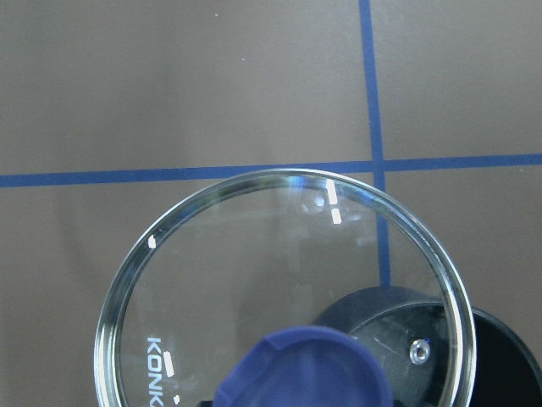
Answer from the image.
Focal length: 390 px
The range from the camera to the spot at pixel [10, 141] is 0.325 m.
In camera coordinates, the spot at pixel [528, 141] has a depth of 0.359 m.
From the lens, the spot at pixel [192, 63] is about 0.337 m away.
